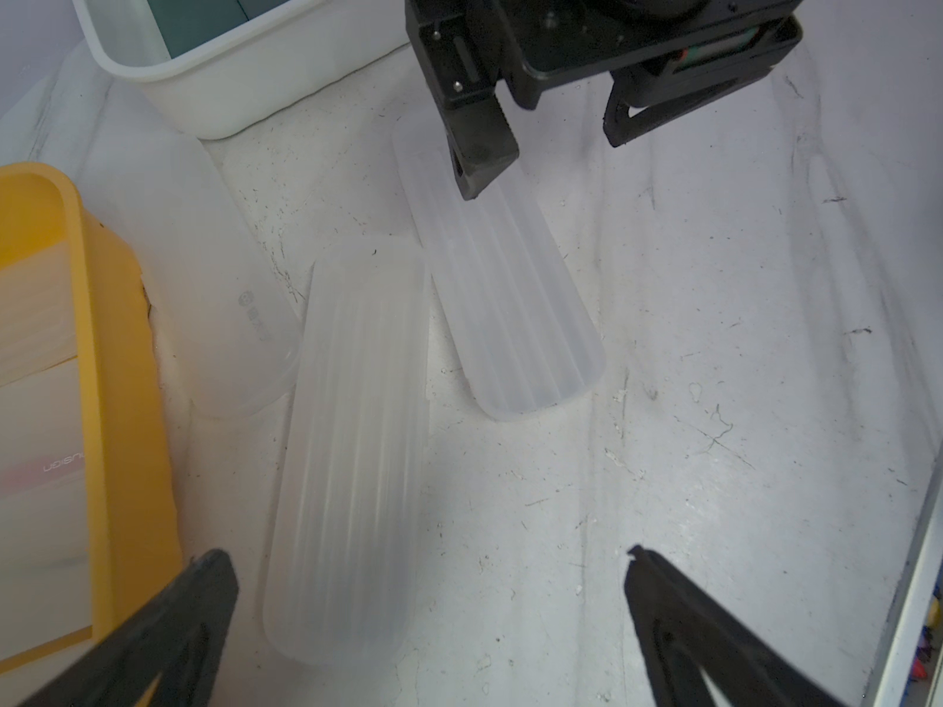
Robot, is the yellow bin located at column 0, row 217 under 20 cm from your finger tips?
No.

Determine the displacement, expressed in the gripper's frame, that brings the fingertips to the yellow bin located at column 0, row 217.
28.2 cm left; 4.4 cm up; 20.1 cm forward.

